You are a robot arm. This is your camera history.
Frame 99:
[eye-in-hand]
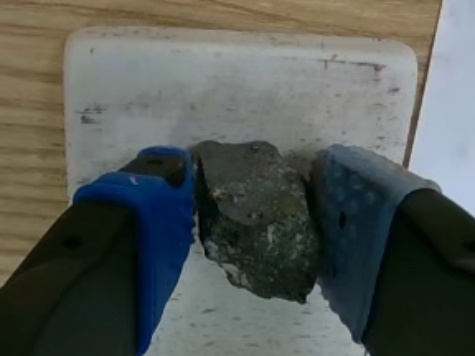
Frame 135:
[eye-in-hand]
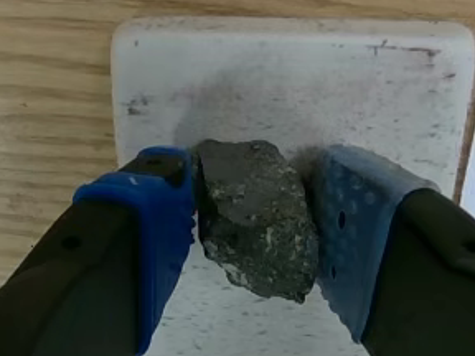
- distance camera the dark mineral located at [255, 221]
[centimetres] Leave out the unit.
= 12.0
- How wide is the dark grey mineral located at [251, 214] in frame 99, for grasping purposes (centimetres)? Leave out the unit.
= 2.3
